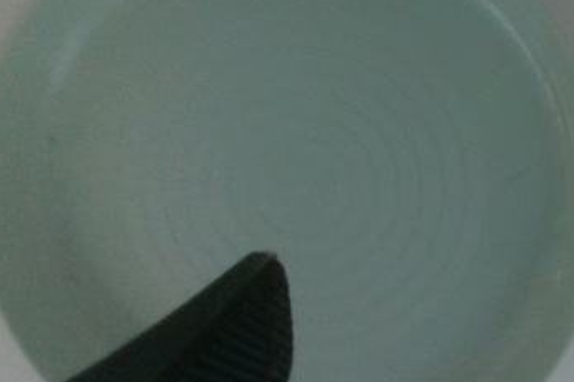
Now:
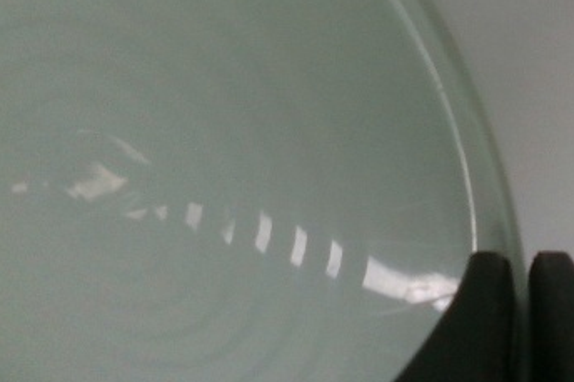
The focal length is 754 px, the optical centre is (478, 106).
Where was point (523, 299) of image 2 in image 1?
on the gripper
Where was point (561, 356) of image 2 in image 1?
on the gripper
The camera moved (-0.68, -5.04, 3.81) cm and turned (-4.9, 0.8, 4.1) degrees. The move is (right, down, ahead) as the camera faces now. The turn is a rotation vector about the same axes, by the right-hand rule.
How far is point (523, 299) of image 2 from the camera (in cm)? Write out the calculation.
In image 1: it moves with the camera, so can't triangulate
Depth ~ 11.7 cm
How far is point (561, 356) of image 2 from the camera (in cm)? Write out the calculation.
In image 1: it moves with the camera, so can't triangulate
Depth ~ 8.5 cm
